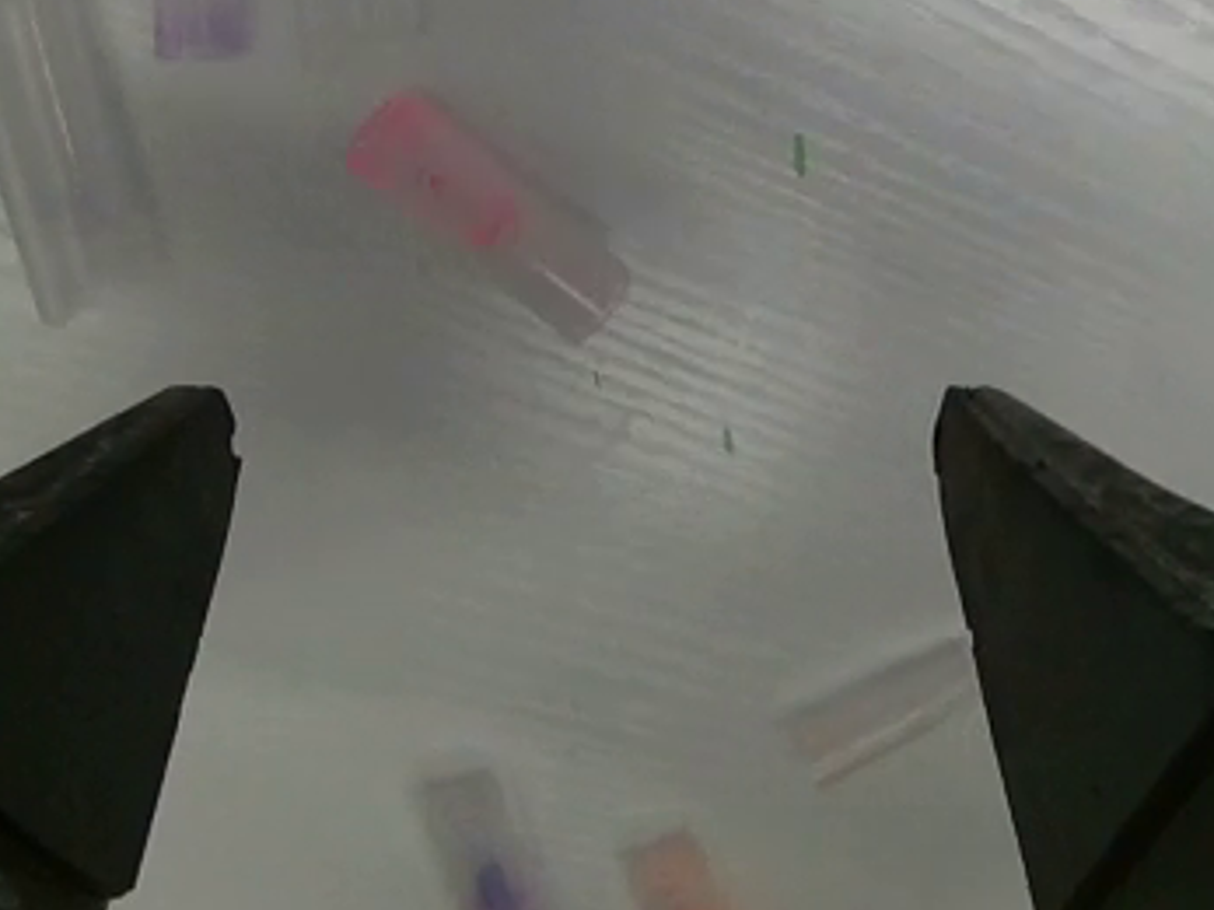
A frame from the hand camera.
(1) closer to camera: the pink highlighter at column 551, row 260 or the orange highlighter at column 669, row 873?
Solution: It's the pink highlighter.
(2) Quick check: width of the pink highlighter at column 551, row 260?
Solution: My estimate is 0.5 in.
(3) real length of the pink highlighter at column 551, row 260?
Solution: It's about 1.6 in long.
